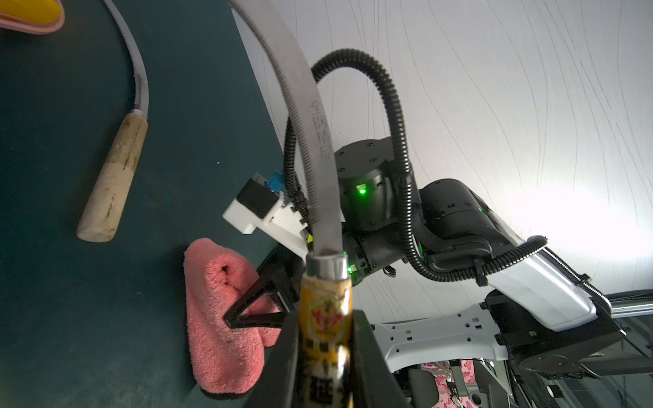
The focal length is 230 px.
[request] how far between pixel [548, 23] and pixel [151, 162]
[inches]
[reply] 29.9in
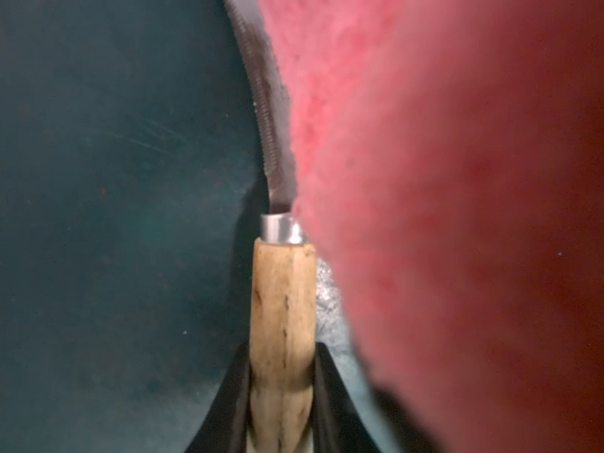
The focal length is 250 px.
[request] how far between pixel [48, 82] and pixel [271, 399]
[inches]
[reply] 4.3in
